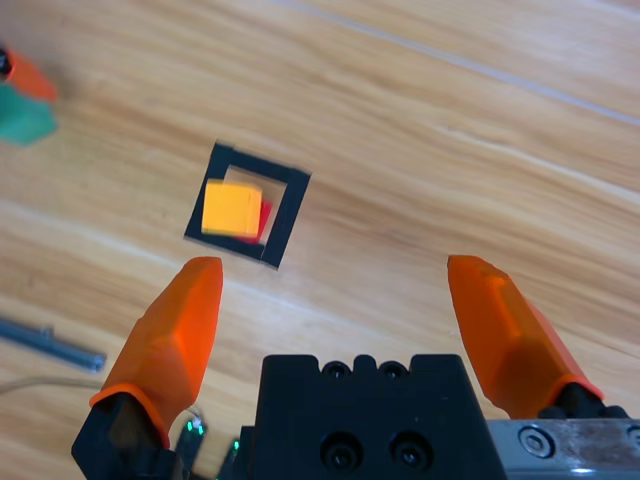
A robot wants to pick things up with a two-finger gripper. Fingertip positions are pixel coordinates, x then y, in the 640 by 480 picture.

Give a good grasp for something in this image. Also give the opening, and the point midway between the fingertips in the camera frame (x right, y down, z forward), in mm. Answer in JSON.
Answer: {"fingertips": [[232, 259], [243, 163]], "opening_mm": 85, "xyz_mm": [-72, -32, 346]}

